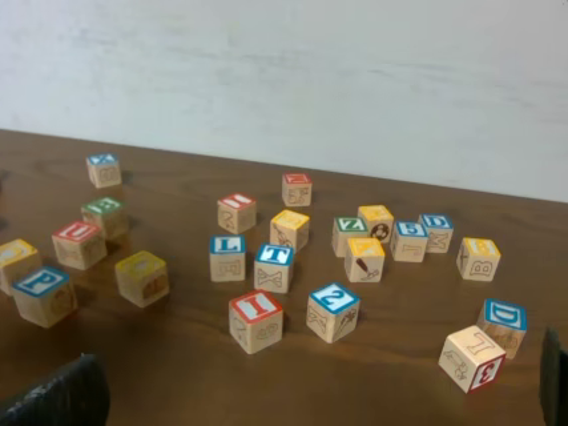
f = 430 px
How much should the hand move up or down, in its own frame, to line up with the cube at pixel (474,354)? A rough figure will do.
down by 13 centimeters
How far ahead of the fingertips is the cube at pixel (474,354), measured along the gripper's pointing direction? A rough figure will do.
about 17 centimeters
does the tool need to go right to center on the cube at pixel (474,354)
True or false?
true
